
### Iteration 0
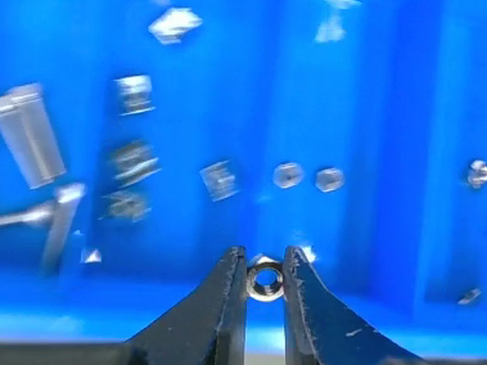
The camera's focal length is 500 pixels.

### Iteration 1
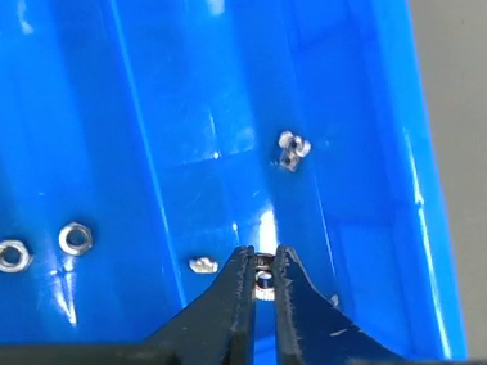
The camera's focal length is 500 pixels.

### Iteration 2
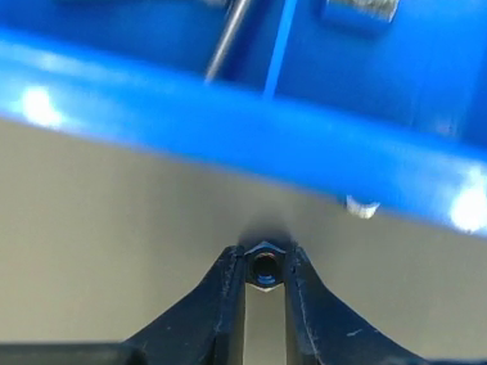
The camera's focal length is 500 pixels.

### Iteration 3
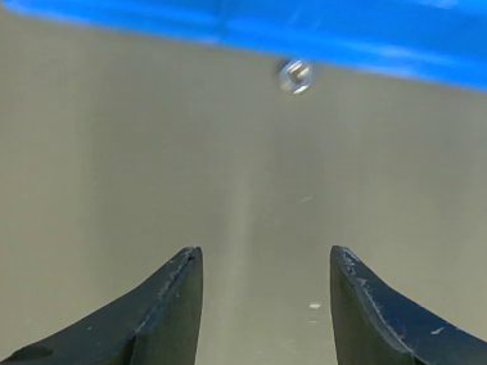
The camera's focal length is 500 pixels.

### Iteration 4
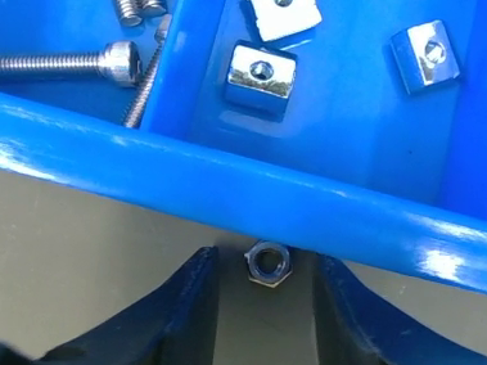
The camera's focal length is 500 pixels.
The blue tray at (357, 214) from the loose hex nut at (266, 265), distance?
About 82 millimetres apart.

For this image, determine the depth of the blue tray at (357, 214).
I'd say 72 millimetres.

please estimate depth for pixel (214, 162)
71 millimetres.

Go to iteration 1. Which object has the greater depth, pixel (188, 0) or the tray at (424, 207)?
Pixel (188, 0) is further.

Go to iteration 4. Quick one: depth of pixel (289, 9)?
It's roughly 153 millimetres from the lens.

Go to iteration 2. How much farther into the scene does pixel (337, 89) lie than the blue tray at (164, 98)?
Depth difference is 78 millimetres.

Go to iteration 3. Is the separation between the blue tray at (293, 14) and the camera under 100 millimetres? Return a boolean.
False

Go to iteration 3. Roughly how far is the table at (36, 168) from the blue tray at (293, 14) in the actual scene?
The distance is about 115 millimetres.

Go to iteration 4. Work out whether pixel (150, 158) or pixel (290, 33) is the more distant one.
Pixel (290, 33) is deeper.

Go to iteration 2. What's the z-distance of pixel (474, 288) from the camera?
Roughly 152 millimetres from the viewpoint.

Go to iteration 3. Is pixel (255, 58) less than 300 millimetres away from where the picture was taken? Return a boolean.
True

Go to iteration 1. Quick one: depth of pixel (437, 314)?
The depth is 170 millimetres.

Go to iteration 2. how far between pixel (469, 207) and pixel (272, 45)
Close to 89 millimetres.

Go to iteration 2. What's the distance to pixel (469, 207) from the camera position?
That's 67 millimetres.

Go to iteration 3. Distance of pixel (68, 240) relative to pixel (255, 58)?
The distance is about 107 millimetres.

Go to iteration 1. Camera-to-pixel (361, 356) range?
Depth: 33 millimetres.

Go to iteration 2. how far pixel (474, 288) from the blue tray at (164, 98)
My estimate is 127 millimetres.

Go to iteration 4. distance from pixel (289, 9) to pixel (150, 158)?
It comes to 99 millimetres.

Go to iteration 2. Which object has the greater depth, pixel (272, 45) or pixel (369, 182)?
I'd go with pixel (272, 45).

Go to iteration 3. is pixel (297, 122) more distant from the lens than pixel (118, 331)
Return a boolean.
True

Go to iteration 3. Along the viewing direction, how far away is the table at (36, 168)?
The depth is 201 millimetres.

